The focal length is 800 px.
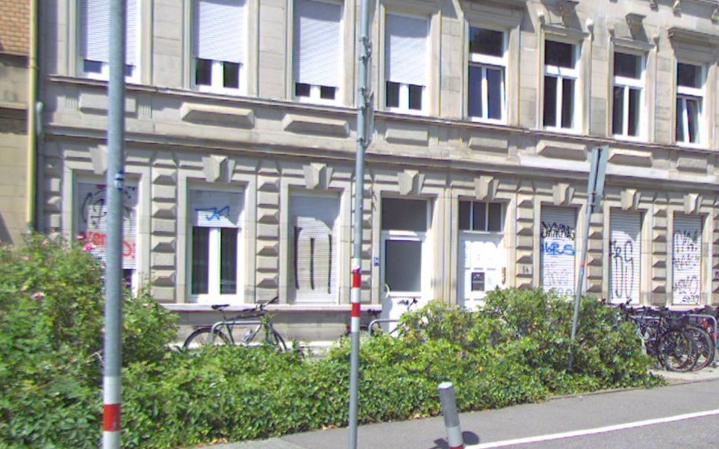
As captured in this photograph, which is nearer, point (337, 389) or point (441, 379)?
point (337, 389)

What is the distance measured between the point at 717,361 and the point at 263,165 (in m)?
8.87

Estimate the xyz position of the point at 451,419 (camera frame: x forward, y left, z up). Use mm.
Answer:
(7898, -928, -1900)

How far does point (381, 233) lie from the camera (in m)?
16.3

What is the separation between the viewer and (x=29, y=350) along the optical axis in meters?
9.10

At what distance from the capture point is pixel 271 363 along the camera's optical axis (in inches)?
385

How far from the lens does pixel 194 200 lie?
1517cm

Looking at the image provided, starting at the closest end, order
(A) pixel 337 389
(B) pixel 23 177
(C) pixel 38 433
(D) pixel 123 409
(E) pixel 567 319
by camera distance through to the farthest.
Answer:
(C) pixel 38 433, (D) pixel 123 409, (A) pixel 337 389, (E) pixel 567 319, (B) pixel 23 177

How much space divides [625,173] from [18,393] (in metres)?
14.4

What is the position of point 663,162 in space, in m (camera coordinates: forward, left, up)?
(18.25, -7.18, 1.43)

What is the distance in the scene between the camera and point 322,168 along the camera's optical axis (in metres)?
15.6

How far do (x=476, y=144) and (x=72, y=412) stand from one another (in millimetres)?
11619

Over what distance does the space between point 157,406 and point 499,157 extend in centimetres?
1139

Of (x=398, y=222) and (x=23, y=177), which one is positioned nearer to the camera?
(x=23, y=177)

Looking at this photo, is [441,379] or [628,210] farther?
[628,210]

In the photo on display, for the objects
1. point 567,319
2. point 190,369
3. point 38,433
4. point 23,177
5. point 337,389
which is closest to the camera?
point 38,433

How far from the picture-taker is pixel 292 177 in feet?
51.0

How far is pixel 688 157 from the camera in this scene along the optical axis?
1841 cm

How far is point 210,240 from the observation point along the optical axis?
15.2 m

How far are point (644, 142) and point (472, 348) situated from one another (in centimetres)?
997

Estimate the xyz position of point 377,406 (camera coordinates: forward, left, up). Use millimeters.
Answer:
(7846, -193, -1738)

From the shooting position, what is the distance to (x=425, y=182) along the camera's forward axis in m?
16.3

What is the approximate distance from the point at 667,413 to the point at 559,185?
937cm
